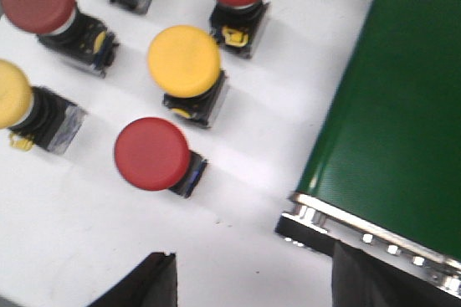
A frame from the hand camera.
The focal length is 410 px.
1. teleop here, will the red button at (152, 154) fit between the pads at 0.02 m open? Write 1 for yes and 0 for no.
0
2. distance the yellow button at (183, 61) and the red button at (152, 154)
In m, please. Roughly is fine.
0.05 m
